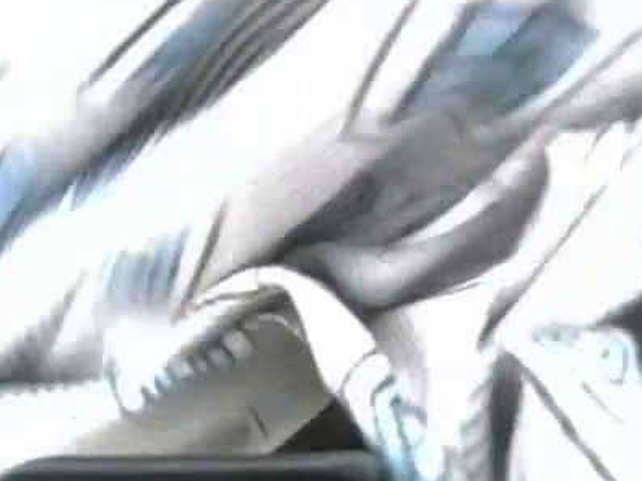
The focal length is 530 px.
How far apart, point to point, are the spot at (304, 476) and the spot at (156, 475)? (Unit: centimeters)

1 cm.

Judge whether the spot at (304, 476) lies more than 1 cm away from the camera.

Yes.

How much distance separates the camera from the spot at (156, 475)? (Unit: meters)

0.04 m.

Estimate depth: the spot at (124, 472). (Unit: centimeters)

4 cm.

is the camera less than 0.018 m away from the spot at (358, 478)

No.

